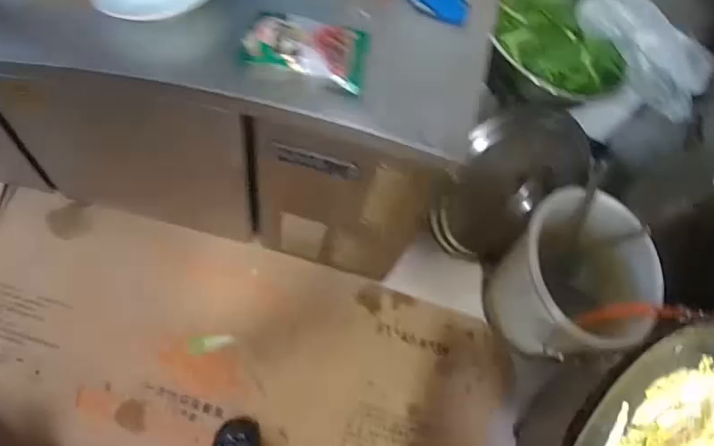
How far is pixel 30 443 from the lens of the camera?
1173 millimetres

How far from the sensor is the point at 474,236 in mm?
1514

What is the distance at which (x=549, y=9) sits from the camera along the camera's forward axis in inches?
50.99

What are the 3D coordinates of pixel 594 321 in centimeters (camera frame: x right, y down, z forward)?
(58.6, 21.5, 124.7)

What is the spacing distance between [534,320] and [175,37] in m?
0.985

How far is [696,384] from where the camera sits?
48.2 centimetres

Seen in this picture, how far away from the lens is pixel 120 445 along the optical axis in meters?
1.237

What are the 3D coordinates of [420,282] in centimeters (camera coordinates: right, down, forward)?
(18.3, 17.0, 157.7)

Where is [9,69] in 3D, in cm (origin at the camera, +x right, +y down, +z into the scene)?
(-63.0, -33.3, 86.1)

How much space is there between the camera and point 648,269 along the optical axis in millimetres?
1255

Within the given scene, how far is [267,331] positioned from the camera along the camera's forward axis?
1.442 metres

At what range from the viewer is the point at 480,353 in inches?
58.10

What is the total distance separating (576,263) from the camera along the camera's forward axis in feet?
4.218
